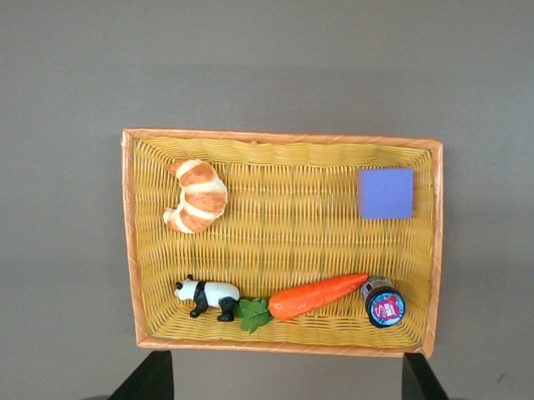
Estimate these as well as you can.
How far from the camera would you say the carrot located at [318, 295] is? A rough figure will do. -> 53cm.
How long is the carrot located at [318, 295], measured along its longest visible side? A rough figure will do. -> 14cm.
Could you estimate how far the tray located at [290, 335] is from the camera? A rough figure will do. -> 53cm.
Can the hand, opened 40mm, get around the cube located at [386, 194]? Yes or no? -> No.
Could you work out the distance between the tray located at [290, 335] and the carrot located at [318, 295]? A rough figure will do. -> 7cm.
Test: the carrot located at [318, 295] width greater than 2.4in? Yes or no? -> No.
